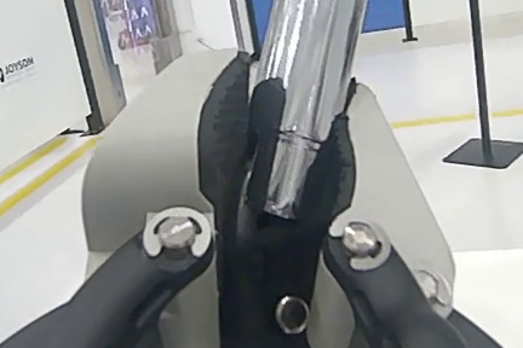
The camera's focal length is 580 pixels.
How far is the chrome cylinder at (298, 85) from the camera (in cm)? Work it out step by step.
True span: about 1.8 cm
Edge pixels: (257, 76), (346, 97)
Span in the image = sqrt((346 - 257)^2 + (97 - 76)^2) = 91 px
Depth = focal length * true span / span in the image = 580 * 1.8 / 91 = 11.5 cm
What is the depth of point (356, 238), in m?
0.093
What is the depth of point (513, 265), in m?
0.590
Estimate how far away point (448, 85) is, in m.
3.641
